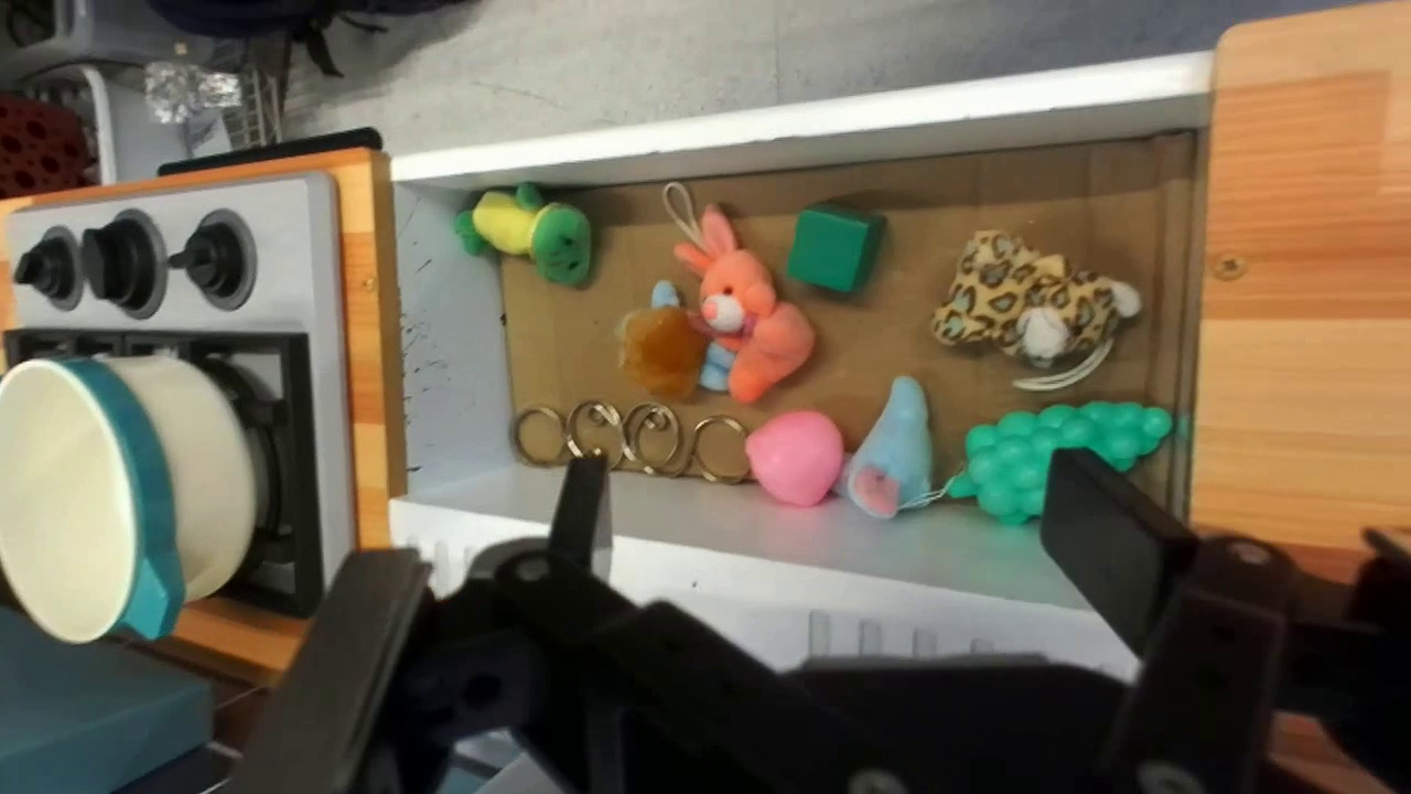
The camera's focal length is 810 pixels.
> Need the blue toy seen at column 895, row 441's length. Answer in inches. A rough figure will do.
2 in
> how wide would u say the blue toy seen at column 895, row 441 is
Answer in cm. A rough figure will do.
3 cm
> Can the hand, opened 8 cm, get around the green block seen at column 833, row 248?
Yes
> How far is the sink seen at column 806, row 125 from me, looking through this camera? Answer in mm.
287 mm
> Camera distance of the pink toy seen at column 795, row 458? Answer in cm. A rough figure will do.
36 cm
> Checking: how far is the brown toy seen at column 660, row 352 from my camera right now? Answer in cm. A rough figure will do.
39 cm
